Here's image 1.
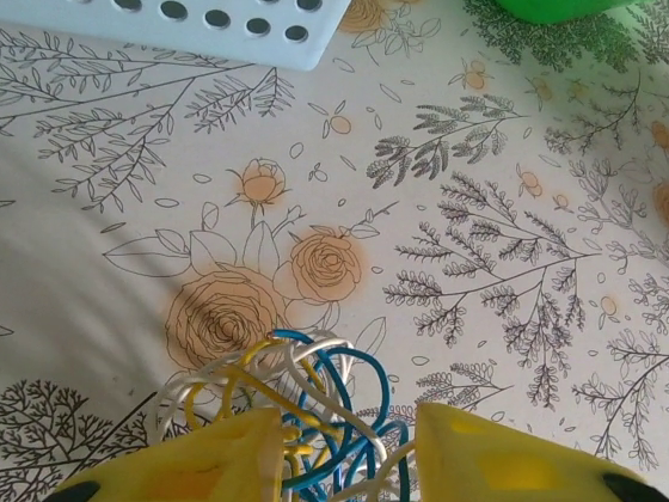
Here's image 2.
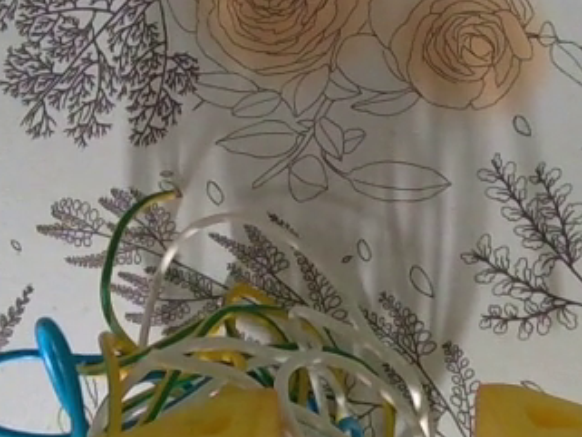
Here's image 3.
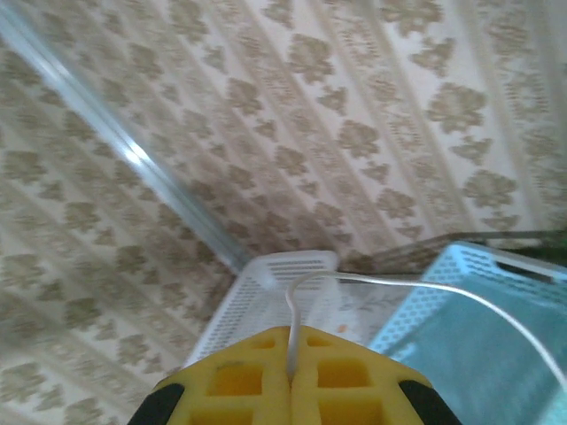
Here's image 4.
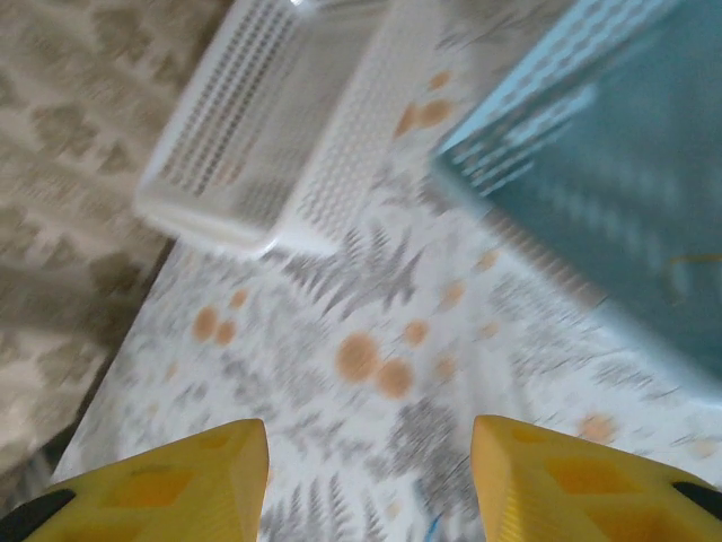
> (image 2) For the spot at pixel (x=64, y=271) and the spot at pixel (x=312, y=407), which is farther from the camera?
The spot at pixel (x=64, y=271).
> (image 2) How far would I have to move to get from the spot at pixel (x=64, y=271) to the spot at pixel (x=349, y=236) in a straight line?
6.5 cm.
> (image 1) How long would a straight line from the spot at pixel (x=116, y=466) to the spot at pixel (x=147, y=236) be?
9.5 cm.
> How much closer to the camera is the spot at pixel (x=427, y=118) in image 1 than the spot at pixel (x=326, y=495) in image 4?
12.1 cm.
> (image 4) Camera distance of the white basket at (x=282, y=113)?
54.8 cm.
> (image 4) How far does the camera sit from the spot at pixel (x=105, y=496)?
6.3 cm.
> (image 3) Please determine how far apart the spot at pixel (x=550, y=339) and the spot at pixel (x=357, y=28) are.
46.1 cm.
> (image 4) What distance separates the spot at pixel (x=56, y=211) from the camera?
55.0 cm.
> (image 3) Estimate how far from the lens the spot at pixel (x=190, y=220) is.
86.8 cm.
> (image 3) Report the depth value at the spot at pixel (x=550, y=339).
44.1 cm.
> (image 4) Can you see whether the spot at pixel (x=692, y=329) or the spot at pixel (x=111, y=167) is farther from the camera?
The spot at pixel (x=111, y=167).
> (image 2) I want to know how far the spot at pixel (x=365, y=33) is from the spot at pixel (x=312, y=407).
7.5 cm.
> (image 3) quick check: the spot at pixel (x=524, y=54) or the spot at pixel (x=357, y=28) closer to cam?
The spot at pixel (x=524, y=54).
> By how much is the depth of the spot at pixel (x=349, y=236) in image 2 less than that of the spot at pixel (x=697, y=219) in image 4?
11.8 cm.
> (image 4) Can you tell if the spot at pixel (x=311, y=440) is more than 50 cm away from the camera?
No.
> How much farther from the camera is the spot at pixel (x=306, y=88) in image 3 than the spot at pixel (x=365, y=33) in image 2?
34.8 cm.
